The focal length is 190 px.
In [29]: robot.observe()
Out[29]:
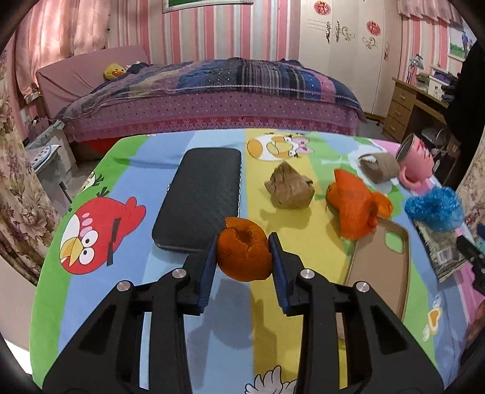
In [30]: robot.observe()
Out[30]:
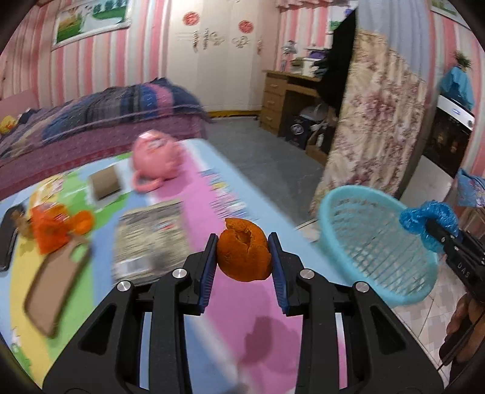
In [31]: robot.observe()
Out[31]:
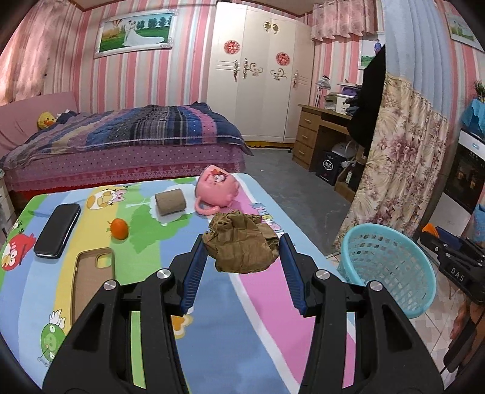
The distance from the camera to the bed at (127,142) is 90.2 centimetres.
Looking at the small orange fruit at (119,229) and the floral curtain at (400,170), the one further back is the floral curtain.
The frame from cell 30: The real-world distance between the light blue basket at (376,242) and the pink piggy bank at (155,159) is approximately 47.6 centimetres.
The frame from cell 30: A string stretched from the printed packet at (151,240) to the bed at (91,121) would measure 96.6 centimetres.
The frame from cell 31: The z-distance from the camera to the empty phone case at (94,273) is 19.7 centimetres.
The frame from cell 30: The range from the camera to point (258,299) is 16.3 centimetres.
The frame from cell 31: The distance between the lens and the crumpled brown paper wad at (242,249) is 10.4 centimetres.
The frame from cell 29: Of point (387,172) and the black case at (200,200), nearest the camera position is the black case at (200,200).
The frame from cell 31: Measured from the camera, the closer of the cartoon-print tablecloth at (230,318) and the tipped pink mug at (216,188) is the cartoon-print tablecloth.
